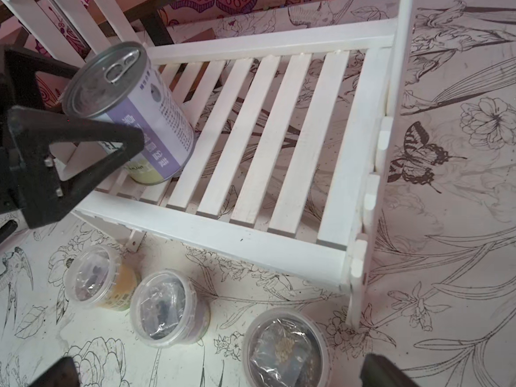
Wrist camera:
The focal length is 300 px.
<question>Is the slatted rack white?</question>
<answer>Yes, the slatted rack is white.</answer>
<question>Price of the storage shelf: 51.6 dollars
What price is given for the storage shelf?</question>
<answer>51.6 dollars</answer>
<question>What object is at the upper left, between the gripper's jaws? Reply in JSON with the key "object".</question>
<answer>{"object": "can"}</answer>
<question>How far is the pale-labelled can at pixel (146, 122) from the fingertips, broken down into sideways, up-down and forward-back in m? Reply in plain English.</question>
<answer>Measured from the fingertips in the gripper frame, the pale-labelled can at pixel (146, 122) lies 0.057 meters to the left, 0.042 meters up and 0.160 meters forward.</answer>
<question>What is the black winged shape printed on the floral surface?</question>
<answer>A butterfly</answer>
